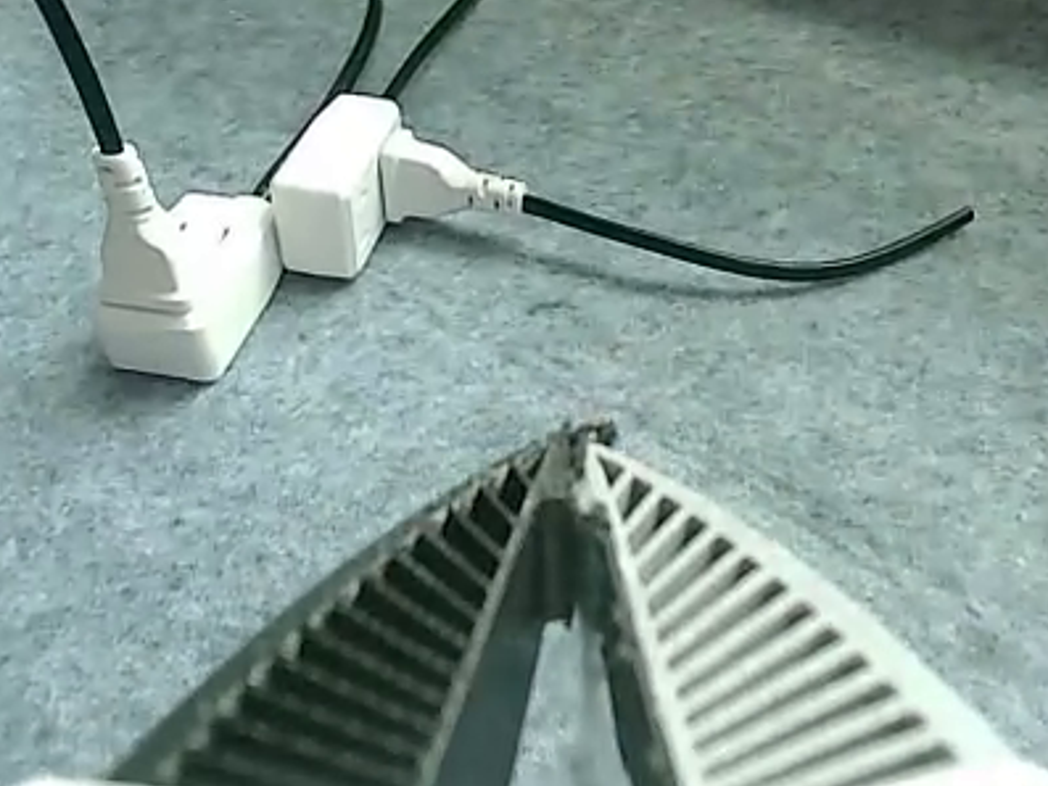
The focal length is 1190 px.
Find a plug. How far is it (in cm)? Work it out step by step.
Position in the image: (191, 270)
Endpoints: (101, 263), (278, 263)
Apparent size = 278 - 101 = 177 px
Actual size ~ 4.4 cm
Depth = focal length * actual size / apparent size = 1190 * 4.4 / 177 = 29.6 cm
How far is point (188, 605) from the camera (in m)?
0.235
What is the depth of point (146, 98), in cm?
37.4
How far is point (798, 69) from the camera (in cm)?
37.7
